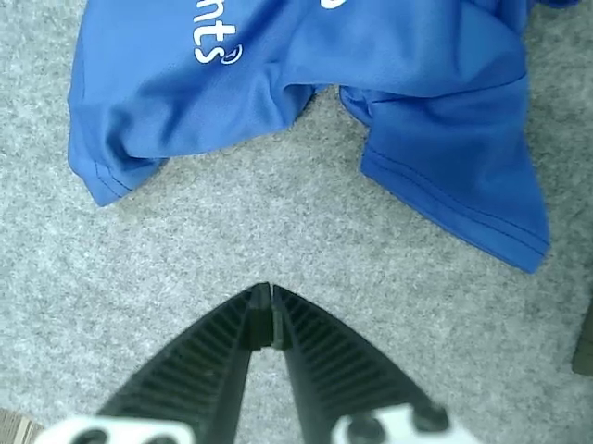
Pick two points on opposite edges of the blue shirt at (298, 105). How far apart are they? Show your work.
True size ≈ 20.8 cm
Opposite edges: (71, 78), (524, 132)
Size in the image = √((524 - 71)² + (132 - 78)²) = 456 px
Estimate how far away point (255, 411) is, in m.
0.247
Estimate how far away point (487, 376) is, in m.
0.227
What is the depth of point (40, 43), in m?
0.217
